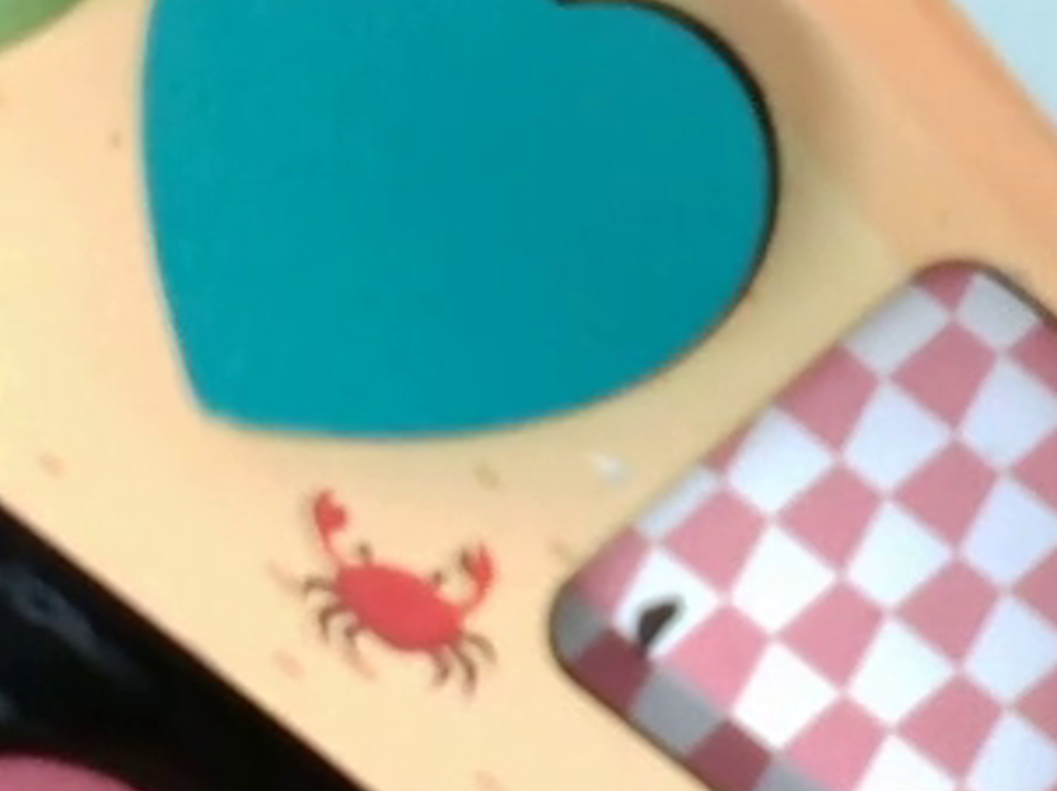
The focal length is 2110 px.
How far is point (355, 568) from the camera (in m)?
0.128
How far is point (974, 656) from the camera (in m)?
0.128
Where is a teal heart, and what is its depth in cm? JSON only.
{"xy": [463, 197], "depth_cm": 12.1}
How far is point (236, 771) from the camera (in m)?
0.134
